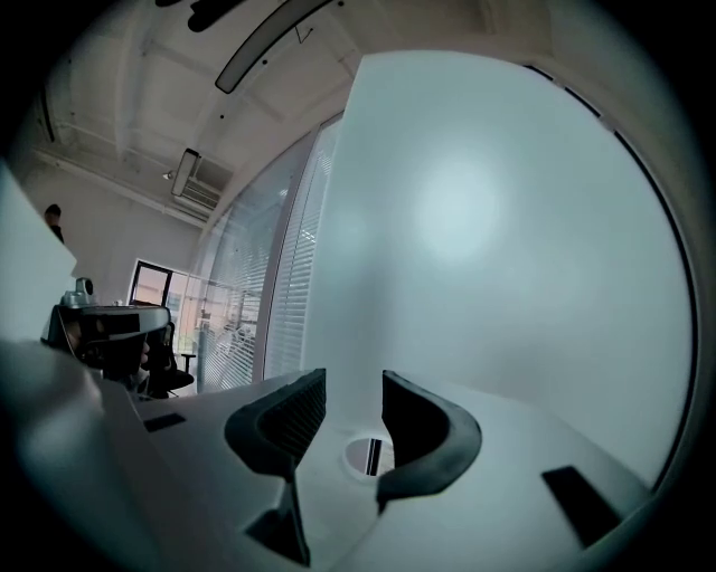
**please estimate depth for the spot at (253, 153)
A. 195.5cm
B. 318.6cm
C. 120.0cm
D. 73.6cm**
A. 195.5cm

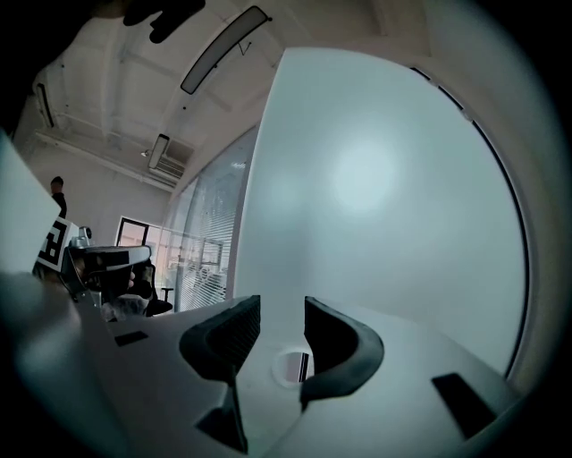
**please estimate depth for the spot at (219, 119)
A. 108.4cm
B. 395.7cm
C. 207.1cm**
C. 207.1cm

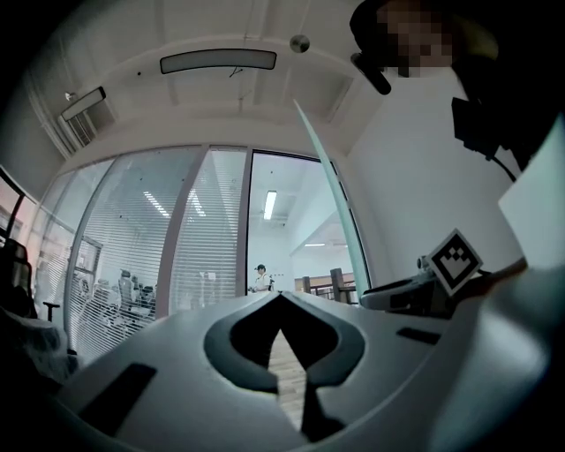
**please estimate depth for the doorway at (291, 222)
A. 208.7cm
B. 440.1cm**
B. 440.1cm

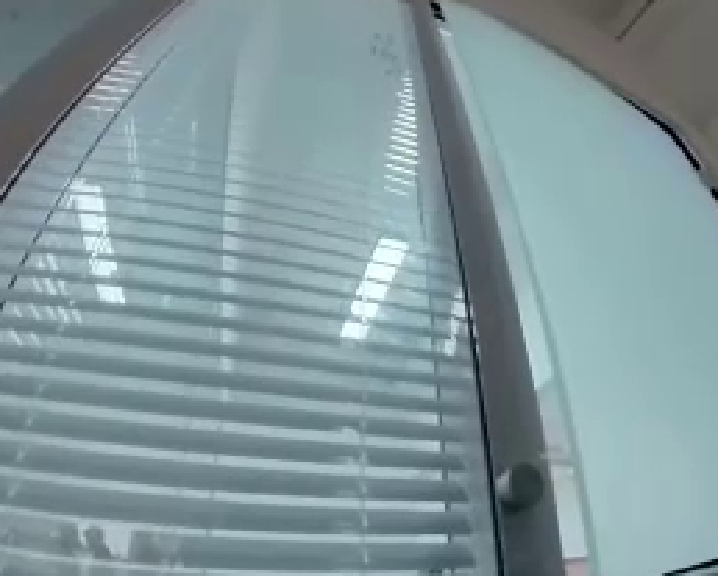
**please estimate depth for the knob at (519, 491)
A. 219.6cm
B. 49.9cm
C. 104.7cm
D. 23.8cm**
D. 23.8cm

